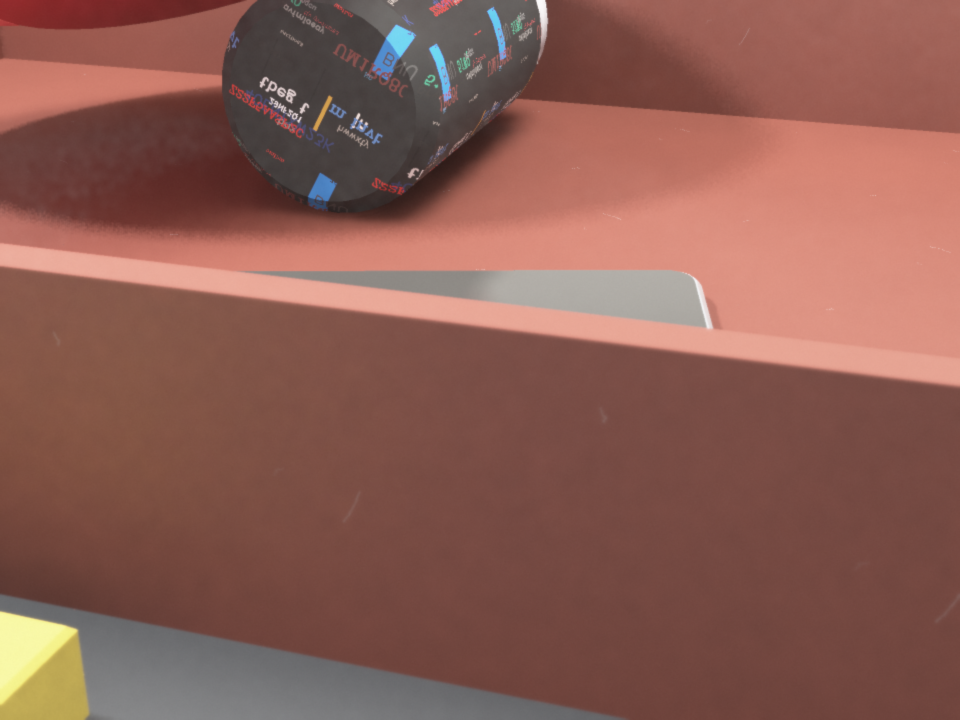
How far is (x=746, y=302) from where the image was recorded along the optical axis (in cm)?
46.4

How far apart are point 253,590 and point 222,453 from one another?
30 millimetres

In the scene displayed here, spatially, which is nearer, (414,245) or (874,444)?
(874,444)

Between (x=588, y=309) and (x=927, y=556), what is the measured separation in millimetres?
191

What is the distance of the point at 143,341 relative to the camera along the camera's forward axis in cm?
29.4

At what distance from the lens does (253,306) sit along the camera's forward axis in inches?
11.12

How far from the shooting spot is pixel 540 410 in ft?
0.89

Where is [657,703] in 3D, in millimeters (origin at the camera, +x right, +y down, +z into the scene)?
(32, 62, 288)

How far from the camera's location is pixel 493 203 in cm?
54.7

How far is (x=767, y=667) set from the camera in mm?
277

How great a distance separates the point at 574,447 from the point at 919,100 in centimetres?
39.3

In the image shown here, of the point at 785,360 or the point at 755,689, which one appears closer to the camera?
the point at 785,360

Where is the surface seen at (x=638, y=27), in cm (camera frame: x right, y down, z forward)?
(6.4, -13.4, 64.0)

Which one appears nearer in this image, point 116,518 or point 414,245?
point 116,518

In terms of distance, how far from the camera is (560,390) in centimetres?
26.9

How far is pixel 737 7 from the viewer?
2.045 ft

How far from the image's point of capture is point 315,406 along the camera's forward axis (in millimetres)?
287

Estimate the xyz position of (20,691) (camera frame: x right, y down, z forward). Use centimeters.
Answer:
(-7.8, 5.6, 27.1)

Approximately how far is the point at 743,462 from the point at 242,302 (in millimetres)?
92

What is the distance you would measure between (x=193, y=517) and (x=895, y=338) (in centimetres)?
21.8

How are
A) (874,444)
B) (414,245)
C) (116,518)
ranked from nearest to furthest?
(874,444) → (116,518) → (414,245)

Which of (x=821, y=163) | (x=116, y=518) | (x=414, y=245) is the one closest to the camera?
(x=116, y=518)

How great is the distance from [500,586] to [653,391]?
0.05 m
